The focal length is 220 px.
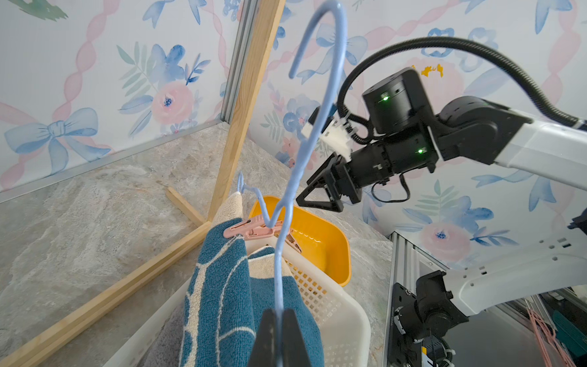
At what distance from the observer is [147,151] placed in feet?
1.848

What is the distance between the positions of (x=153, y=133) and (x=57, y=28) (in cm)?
29.0

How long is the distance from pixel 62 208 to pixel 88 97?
8.17 inches

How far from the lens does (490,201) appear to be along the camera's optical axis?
0.648 metres

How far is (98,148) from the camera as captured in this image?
0.491 meters

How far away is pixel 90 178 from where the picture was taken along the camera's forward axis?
44.2cm

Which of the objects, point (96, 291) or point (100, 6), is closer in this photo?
point (96, 291)

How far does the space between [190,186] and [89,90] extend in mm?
261

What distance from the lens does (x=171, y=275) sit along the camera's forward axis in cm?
37.9

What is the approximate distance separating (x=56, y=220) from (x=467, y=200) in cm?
95.8

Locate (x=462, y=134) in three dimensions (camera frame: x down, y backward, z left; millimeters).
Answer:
(-57, -295, -209)

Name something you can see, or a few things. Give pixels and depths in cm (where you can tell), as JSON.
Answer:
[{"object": "light blue hanger", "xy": [332, 88]}, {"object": "white basket", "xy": [345, 334], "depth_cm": 37.1}]

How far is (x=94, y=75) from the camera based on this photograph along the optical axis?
0.415 m

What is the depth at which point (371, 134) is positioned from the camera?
0.348 metres

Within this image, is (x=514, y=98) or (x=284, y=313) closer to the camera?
(x=284, y=313)

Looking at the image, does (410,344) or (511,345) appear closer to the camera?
(410,344)

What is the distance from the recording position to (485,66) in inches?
21.16

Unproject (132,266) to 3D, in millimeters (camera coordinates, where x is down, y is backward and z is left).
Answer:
(133, -362, 277)
